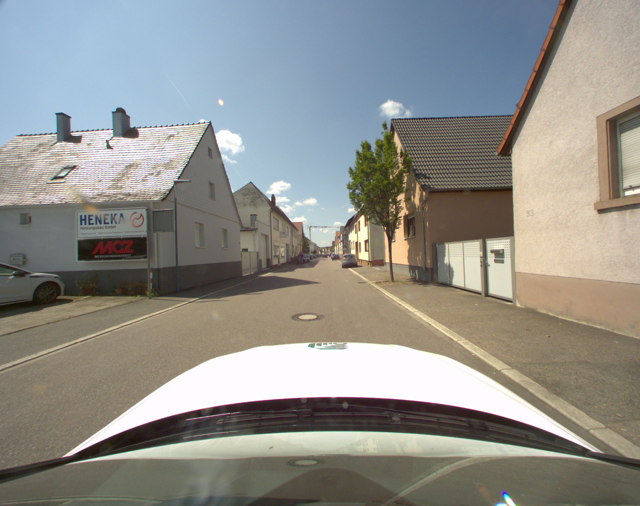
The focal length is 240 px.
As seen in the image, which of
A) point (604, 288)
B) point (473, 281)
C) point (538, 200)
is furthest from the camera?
point (473, 281)

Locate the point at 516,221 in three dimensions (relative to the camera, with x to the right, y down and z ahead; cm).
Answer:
(482, -76, 602)

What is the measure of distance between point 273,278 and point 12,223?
12073 mm

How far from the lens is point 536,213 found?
17.9ft

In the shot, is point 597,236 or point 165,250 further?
point 165,250

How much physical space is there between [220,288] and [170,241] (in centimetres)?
300

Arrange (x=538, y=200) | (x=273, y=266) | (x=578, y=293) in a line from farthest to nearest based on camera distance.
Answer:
(x=273, y=266)
(x=538, y=200)
(x=578, y=293)

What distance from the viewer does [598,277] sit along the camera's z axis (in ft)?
13.9

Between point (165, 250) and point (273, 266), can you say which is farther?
point (273, 266)

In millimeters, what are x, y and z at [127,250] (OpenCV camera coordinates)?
(-8042, -54, 9793)

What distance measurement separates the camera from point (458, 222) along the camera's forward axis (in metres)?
10.8

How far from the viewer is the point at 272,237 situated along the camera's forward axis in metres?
29.2

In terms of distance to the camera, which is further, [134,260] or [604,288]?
[134,260]

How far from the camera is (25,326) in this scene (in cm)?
573

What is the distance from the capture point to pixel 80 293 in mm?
10078

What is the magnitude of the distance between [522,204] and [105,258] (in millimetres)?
14603

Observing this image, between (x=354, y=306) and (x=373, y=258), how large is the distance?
58.1ft

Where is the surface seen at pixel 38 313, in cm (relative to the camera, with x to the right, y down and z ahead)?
(-837, 178, 701)

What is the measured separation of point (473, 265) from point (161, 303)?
10.7m

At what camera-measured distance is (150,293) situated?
926 centimetres

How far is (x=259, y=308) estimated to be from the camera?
6.81 meters

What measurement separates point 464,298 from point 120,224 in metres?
13.1

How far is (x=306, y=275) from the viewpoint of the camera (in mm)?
17065
